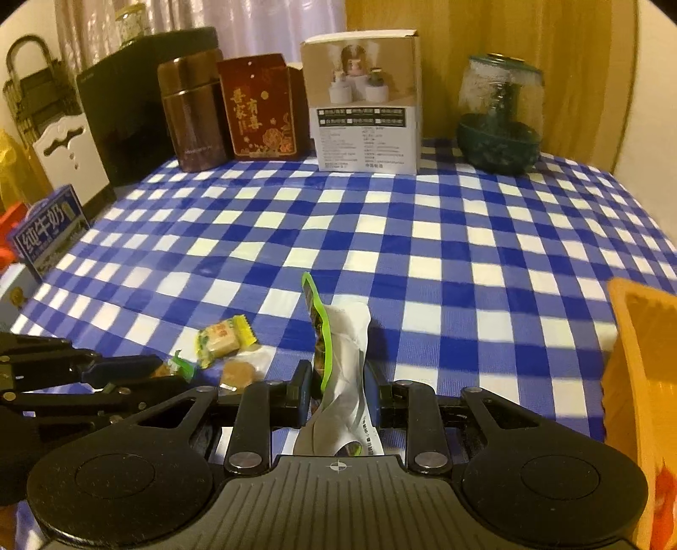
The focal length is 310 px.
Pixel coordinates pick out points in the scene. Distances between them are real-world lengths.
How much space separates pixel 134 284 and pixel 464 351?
0.986ft

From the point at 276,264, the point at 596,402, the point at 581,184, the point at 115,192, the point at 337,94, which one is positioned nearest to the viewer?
the point at 596,402

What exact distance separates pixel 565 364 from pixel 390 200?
9.51 inches

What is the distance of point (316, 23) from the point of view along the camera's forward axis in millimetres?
918

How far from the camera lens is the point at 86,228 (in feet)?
2.198

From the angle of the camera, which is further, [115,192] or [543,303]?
[115,192]

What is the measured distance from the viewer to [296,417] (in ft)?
0.298

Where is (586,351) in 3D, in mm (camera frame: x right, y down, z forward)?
(187, 44, 180)

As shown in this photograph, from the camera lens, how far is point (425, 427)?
0.070m

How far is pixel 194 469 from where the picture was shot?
0.166 feet

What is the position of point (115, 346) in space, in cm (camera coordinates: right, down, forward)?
(-18.7, 4.5, 21.9)

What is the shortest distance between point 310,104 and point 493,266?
11.24 inches

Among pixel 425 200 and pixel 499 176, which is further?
pixel 499 176

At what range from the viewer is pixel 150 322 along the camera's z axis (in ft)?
0.776

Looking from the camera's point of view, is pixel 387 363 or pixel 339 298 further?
pixel 339 298

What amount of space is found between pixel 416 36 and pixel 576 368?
1.226ft

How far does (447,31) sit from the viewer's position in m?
0.327

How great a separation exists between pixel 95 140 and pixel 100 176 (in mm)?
558

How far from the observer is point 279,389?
0.096 meters

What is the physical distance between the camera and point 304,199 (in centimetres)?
35.3

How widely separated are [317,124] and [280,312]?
0.261 meters

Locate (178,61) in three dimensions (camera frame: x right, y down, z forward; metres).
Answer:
(-0.233, -0.342, 0.331)

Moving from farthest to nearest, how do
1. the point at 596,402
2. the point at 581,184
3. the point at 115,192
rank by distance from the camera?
the point at 115,192
the point at 581,184
the point at 596,402
